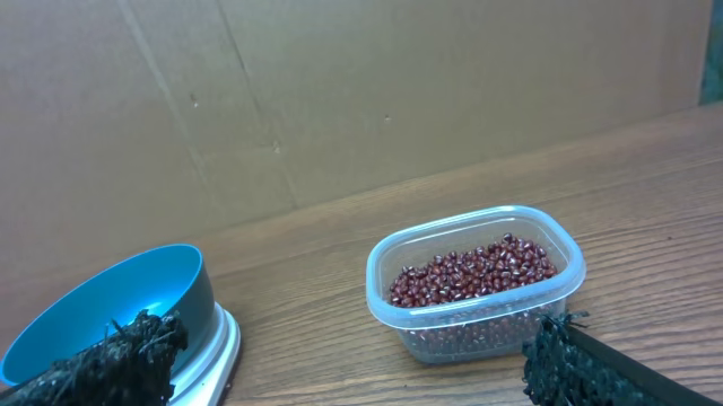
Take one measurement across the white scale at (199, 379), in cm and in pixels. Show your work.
Physical size ≈ 3.9 cm
Opposite edges: (194, 354), (230, 376)
Apparent size = √((230 - 194)² + (376 - 354)²) = 42 px
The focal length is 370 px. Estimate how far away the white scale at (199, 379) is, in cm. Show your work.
Depth = focal length × physical size / apparent size = 370 × 3.9 / 42 = 34.4 cm
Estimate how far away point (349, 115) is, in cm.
59.2
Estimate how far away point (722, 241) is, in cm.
31.8
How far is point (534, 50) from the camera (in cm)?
54.1
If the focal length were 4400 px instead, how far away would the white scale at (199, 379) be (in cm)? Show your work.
Depth = focal length × physical size / apparent size = 4400 × 3.9 / 42 = 408.6 cm
